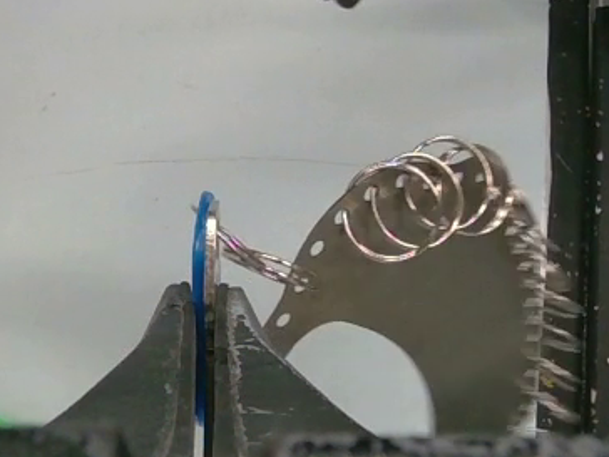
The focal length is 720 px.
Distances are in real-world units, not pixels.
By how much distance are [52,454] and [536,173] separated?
43.9cm

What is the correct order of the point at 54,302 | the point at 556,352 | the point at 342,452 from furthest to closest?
the point at 54,302 → the point at 556,352 → the point at 342,452

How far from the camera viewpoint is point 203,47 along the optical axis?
51.5cm

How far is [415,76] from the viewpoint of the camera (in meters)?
0.476

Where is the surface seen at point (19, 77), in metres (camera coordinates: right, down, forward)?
(-0.225, -0.119, 0.543)

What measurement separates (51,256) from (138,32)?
181 mm

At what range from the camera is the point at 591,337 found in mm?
409

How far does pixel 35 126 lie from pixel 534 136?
1.146 feet

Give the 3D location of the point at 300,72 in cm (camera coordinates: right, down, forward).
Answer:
(-0.4, -10.6, 49.3)

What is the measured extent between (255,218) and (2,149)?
212mm

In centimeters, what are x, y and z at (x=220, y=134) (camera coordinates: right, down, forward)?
(-5.9, -6.5, 49.1)

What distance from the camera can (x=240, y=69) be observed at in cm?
50.4

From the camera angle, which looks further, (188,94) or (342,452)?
(188,94)

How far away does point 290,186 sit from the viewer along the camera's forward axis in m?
0.469

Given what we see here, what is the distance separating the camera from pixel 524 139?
0.452 meters

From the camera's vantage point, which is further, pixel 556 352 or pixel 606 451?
pixel 556 352

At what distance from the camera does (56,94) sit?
53.0cm

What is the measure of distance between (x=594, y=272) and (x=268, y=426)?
375 millimetres

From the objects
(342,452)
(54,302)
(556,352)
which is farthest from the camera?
(54,302)

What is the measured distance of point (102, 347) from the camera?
0.462m

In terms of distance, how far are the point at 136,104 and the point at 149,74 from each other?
25 millimetres

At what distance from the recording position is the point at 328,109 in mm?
481
